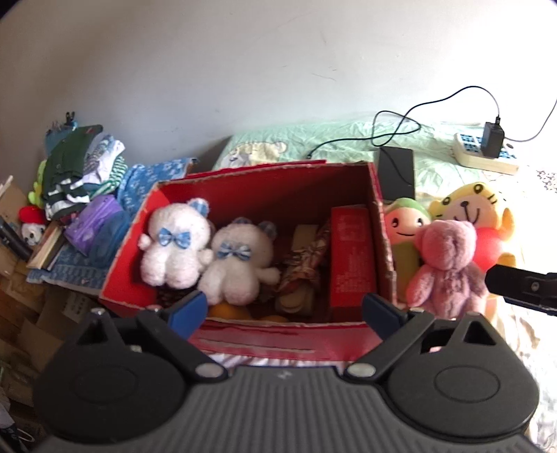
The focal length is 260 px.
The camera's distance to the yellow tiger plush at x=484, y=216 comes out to 26.0 centimeters.
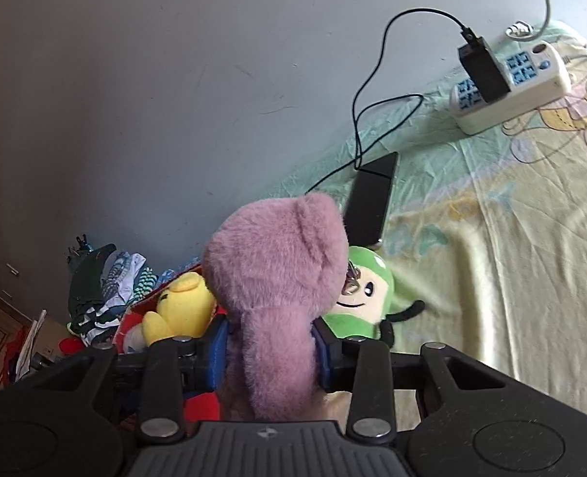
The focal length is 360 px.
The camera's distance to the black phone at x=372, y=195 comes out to 47.6 centimeters.
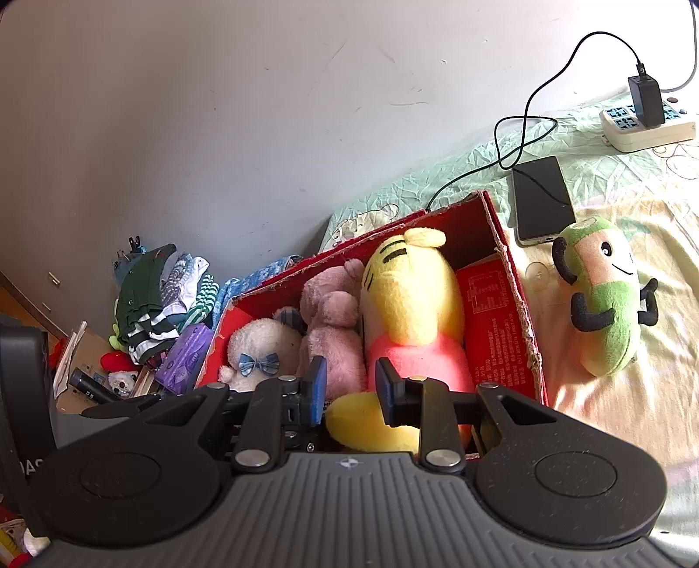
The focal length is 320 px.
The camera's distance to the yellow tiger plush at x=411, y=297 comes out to 17.5 centimeters.
